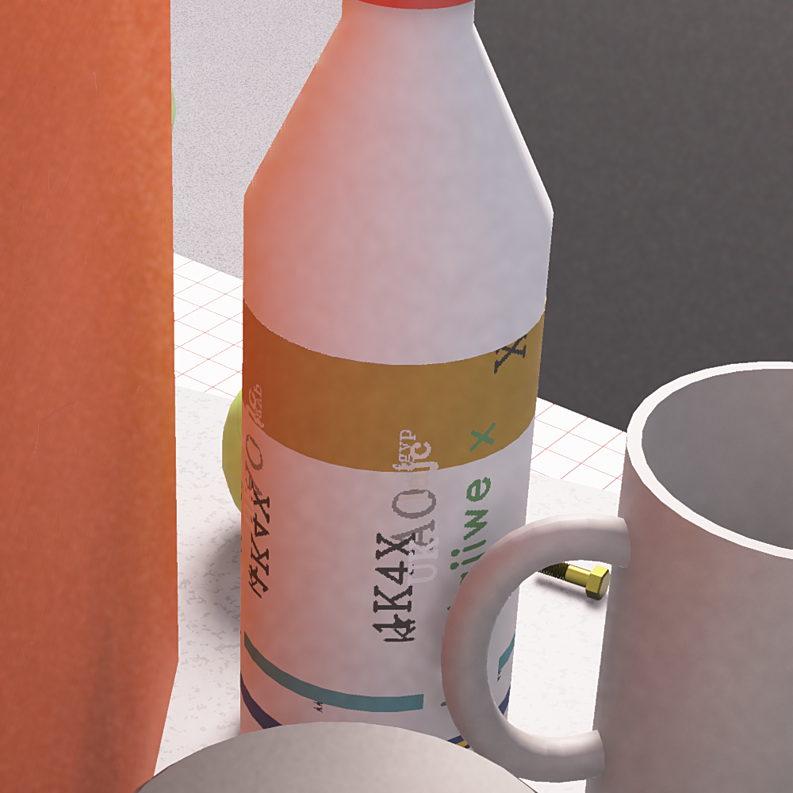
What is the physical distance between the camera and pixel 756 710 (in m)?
0.409

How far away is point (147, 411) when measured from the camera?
0.430 m

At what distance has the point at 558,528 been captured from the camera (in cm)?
41.9

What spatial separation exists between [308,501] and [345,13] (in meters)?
0.101

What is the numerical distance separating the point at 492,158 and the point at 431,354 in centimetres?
4.0

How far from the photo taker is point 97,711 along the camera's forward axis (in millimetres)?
386

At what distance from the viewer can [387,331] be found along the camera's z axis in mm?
405

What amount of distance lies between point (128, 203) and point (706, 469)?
15.1cm

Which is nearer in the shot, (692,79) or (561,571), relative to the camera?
(561,571)

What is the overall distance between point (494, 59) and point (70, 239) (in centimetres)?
63.7

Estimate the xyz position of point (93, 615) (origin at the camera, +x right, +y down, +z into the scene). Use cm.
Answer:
(-5.5, 4.0, 37.5)

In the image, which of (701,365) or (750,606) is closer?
(750,606)

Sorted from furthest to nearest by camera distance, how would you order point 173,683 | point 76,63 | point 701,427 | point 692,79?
1. point 692,79
2. point 173,683
3. point 701,427
4. point 76,63

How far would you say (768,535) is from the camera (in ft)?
1.561

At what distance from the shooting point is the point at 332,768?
1.048ft

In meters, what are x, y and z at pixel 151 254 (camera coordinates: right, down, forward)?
(-0.050, -0.029, 0.422)

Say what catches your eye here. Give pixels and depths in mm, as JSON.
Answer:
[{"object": "bolt", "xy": [582, 577], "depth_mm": 545}]

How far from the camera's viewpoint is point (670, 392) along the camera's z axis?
442mm
